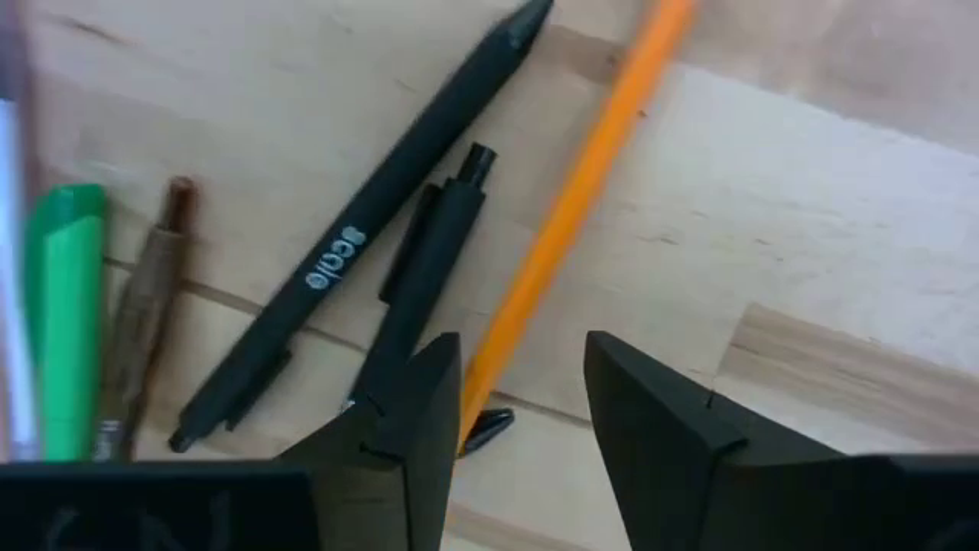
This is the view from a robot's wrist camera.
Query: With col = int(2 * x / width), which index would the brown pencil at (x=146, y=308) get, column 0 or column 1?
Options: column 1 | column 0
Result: column 0
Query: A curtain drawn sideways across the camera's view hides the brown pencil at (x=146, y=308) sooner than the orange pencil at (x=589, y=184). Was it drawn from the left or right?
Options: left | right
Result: left
